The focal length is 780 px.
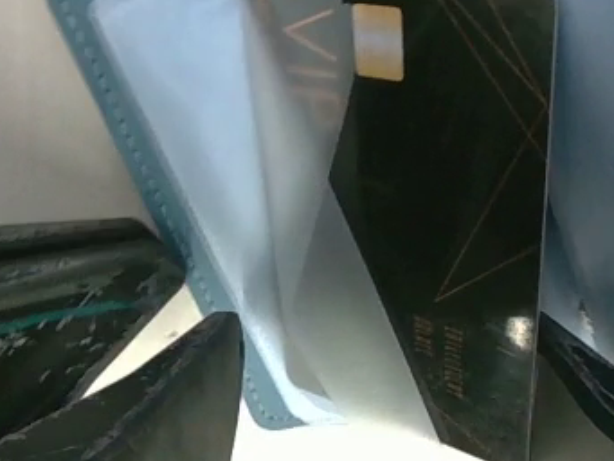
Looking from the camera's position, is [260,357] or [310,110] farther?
[260,357]

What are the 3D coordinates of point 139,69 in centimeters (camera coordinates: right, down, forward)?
(-2.9, -2.9, 14.3)

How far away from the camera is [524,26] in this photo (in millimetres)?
104

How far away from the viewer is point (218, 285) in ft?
0.519

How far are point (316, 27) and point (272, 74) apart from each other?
0.013m

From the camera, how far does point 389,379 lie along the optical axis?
0.471ft

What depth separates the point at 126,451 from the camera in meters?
0.086

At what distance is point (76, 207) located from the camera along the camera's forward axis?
16.9cm

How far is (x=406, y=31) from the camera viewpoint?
11.3 cm

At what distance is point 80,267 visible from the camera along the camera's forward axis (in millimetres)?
142

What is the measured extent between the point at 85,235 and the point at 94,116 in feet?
0.081

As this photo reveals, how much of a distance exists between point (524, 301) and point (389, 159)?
0.031 metres

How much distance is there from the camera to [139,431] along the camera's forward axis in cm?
9.1

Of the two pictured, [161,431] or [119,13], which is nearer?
[161,431]

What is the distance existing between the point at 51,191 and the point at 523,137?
0.338ft

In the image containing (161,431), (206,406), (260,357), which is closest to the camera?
(161,431)

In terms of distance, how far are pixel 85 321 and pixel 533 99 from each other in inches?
3.53

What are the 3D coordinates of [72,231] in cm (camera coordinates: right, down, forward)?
(-4.3, 0.0, 15.0)

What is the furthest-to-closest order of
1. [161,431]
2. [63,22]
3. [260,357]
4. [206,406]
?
[260,357]
[63,22]
[206,406]
[161,431]

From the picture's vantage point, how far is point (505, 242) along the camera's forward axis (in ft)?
0.386

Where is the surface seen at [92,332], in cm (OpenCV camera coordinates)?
(-4.0, 1.9, 15.0)

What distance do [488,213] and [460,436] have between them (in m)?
0.046

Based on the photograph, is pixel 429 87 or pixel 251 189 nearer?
pixel 429 87
